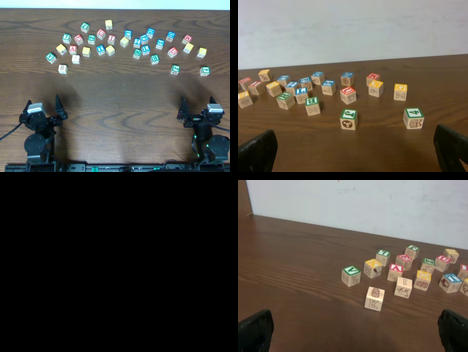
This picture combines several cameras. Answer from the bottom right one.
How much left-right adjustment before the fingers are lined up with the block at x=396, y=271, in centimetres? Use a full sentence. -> The side-to-side move that centers the gripper on the block at x=396, y=271 is 9 cm right.
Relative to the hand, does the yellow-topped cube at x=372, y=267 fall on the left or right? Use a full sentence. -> For alignment with the yellow-topped cube at x=372, y=267, the direction of travel is right.
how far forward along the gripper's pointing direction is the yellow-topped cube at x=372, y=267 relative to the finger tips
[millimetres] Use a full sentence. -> In the pointing direction, the distance still to close between the jaws and the yellow-topped cube at x=372, y=267 is 268 mm.
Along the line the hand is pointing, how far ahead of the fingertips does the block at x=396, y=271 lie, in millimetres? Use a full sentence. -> Ignoring sideways offset, the block at x=396, y=271 is ahead of the fingertips along the gripper's axis by 261 mm.
